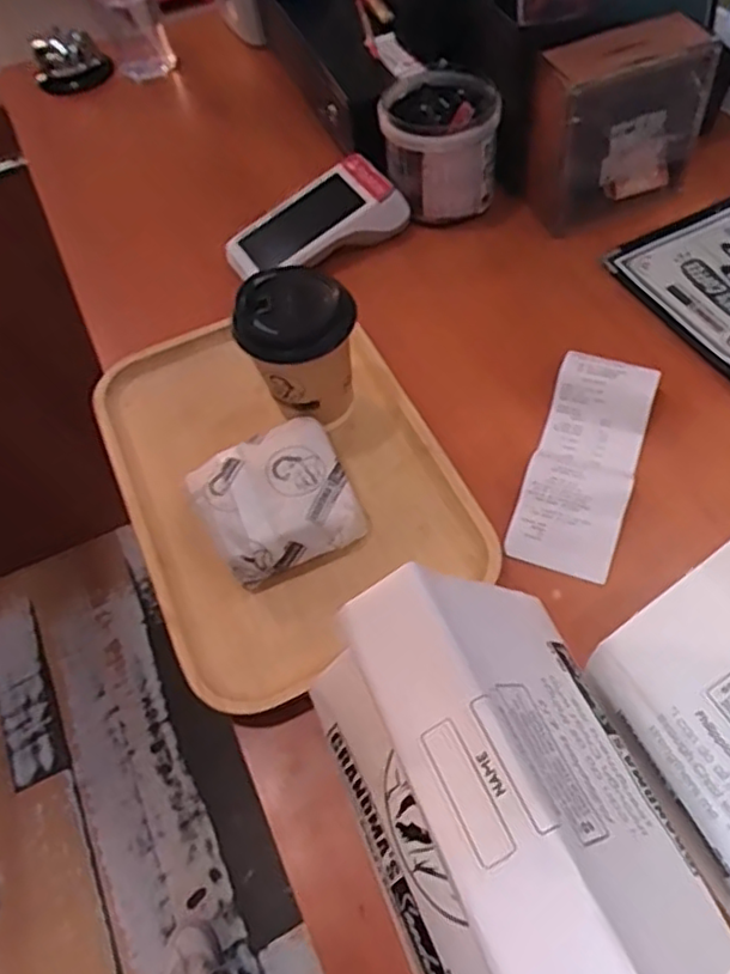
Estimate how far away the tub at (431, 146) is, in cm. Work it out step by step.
Edge pixels: (439, 69), (439, 224)
Actual span ~ 15.4 cm
Apparent span = 224 - 69 = 155 px
Focal length ~ 730 px
Distance = focal length * actual span / apparent span = 730 * 15.4 / 155 = 72.5 cm
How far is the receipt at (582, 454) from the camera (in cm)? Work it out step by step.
Edge pixels: (615, 360), (553, 572)
Actual span ~ 17.4 cm
Apparent span = sqrt((615 - 553)**2 + (572 - 360)**2) = 221 px
Distance = focal length * actual span / apparent span = 730 * 17.4 / 221 = 57.5 cm
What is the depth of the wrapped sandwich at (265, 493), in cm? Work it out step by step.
Edge pixels: (209, 534), (344, 471)
Actual span ~ 11.1 cm
Apparent span = sqrt((344 - 209)**2 + (534 - 471)**2) = 149 px
Distance = focal length * actual span / apparent span = 730 * 11.1 / 149 = 54.4 cm
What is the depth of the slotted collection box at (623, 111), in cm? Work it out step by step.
Edge pixels: (692, 19), (551, 232)
Actual span ~ 24.3 cm
Apparent span = sqrt((692 - 551)**2 + (232 - 19)**2) = 255 px
Distance = focal length * actual span / apparent span = 730 * 24.3 / 255 = 69.6 cm
